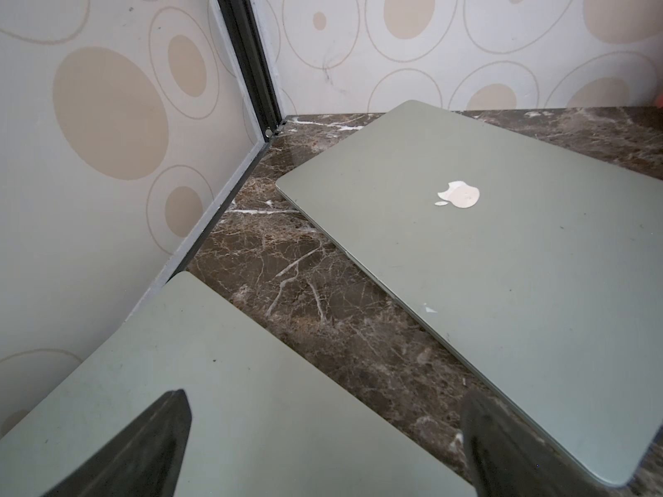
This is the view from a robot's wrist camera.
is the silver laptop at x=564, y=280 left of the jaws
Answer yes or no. no
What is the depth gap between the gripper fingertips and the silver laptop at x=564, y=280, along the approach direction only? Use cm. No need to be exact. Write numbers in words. eight centimetres
